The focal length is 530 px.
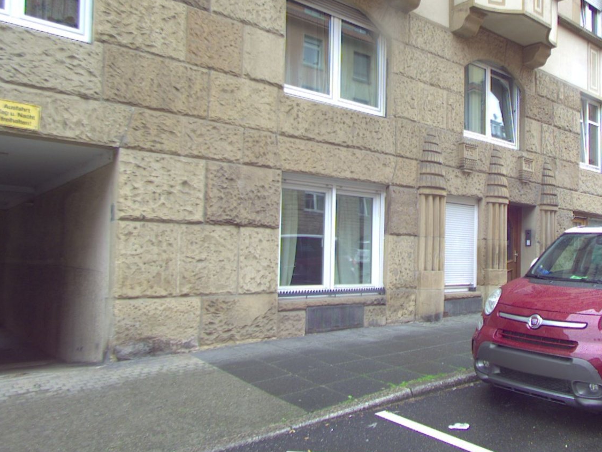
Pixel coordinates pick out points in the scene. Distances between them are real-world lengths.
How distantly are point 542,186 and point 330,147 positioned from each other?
5727mm

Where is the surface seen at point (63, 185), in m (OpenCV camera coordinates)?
(-3.52, -0.58, 8.52)

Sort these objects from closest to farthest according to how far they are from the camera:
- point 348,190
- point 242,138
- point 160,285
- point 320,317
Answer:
point 160,285
point 242,138
point 320,317
point 348,190

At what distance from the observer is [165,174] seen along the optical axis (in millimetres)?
6418

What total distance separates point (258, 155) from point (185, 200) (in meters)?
1.15

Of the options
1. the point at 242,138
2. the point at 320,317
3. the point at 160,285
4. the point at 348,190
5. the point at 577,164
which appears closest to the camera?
the point at 160,285

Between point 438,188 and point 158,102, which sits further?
point 438,188

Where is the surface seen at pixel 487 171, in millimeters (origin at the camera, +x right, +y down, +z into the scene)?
(3573, -1009, 9843)

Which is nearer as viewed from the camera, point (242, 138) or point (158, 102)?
point (158, 102)

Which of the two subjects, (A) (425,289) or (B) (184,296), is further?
(A) (425,289)

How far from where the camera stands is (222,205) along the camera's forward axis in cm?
681

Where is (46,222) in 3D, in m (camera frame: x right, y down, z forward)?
(-4.22, -0.05, 9.54)

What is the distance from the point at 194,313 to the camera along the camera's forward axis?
660cm

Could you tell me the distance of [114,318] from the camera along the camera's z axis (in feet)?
20.2

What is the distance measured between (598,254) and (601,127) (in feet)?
27.6

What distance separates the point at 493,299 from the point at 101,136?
4442mm

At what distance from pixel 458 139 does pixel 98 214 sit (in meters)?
5.99

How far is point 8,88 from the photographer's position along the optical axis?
560 centimetres

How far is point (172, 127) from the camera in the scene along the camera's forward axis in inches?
255

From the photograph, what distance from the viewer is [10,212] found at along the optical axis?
13203 millimetres

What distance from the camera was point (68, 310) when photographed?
7.92 metres

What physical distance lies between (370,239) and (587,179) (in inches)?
266

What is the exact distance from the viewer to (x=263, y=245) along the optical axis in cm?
714
